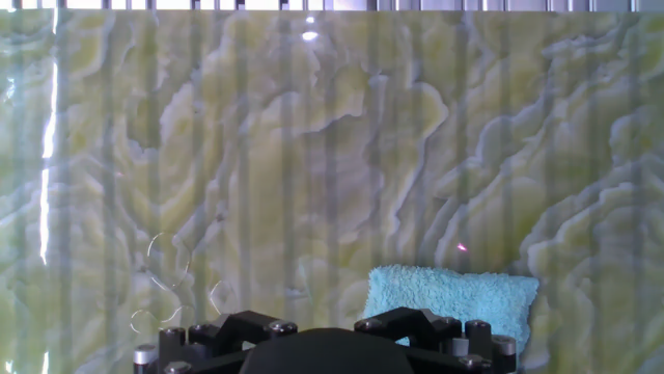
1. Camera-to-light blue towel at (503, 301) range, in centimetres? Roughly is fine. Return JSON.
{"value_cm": 40}
